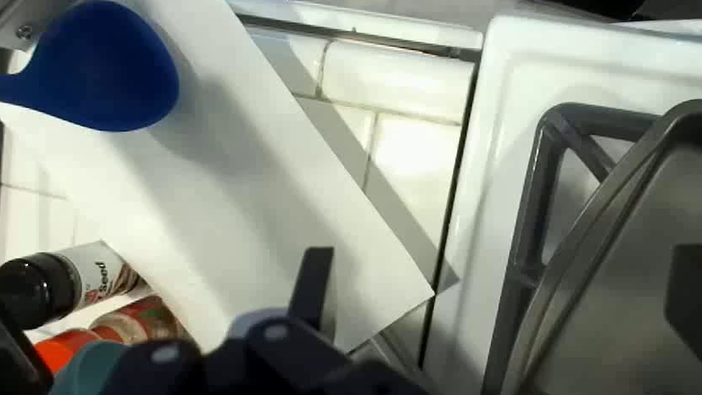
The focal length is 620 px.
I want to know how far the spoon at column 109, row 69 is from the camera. around 15.6 in
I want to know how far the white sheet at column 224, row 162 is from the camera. around 16.4 in
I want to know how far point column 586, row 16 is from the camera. around 49.0 in
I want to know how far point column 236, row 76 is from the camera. around 15.9 in
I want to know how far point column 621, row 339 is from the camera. around 15.2 in
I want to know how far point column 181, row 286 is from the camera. around 17.1 in
